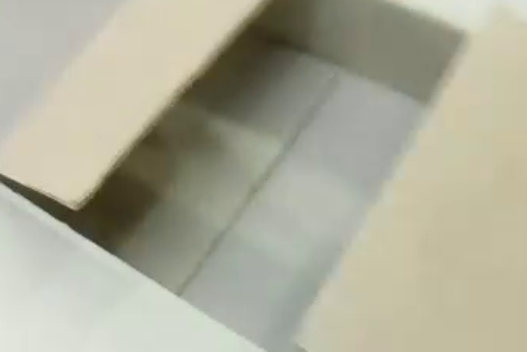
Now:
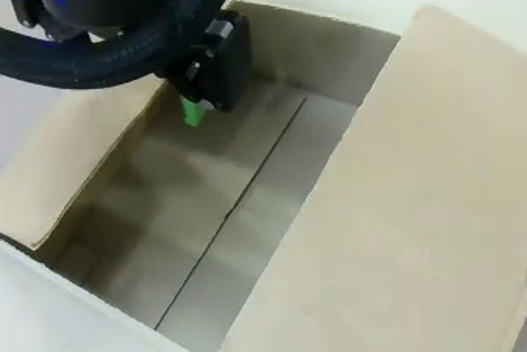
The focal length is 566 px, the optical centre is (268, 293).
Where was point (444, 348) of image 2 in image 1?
[514, 351]
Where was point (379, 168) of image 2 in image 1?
[460, 161]
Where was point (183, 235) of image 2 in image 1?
[203, 204]
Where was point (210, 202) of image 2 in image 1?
[233, 172]
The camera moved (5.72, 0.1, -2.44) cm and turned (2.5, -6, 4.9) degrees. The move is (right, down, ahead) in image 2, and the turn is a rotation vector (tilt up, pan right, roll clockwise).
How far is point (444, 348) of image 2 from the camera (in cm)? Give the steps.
Same point in image 1: (514, 351)
Lens distortion: too large to triangulate
Depth ≈ 24.8 cm
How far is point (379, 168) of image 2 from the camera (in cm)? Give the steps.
Same point in image 1: (460, 161)
Lens distortion: too large to triangulate
Depth ≈ 26.8 cm
